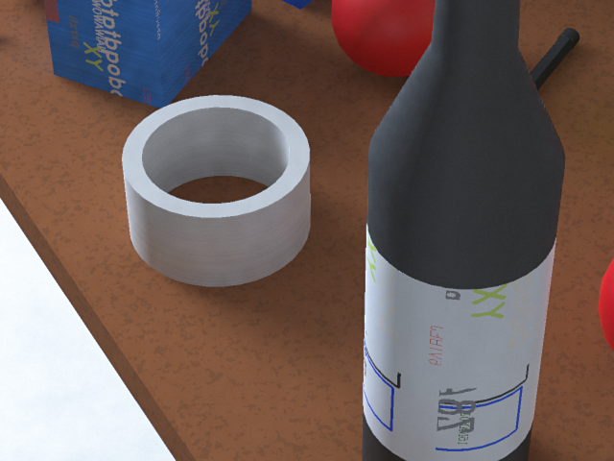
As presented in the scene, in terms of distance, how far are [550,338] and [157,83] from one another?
0.274 m

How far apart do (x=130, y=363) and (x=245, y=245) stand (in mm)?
82

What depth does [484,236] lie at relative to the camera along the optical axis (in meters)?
0.636

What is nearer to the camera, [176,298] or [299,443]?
[299,443]

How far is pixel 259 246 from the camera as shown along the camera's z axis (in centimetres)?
85.8

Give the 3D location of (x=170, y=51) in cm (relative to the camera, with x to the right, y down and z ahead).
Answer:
(-7.7, -10.1, 95.7)

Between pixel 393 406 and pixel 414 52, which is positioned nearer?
pixel 393 406

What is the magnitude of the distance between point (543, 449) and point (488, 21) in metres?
0.264

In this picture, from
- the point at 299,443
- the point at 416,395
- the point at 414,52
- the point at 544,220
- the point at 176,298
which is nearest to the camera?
the point at 544,220

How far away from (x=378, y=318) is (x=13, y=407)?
53.39 inches

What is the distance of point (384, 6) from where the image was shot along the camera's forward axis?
0.947 meters

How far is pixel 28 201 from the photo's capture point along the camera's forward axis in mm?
918

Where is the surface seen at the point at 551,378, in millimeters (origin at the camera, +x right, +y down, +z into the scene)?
(118, 72, 822)

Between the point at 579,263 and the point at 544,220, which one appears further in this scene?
the point at 579,263

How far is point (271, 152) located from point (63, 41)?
155 millimetres

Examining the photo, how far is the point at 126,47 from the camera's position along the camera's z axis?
0.955m

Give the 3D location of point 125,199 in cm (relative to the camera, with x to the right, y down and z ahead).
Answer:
(-9.8, -1.7, 91.9)

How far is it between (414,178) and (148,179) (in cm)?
25.5

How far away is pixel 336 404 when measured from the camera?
2.661ft

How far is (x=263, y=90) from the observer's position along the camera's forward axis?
98.6cm

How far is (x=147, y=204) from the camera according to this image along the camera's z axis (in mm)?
848

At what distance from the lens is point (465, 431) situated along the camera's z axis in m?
0.713

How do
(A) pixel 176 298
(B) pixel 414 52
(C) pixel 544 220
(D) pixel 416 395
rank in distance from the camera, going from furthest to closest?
(B) pixel 414 52 > (A) pixel 176 298 > (D) pixel 416 395 > (C) pixel 544 220
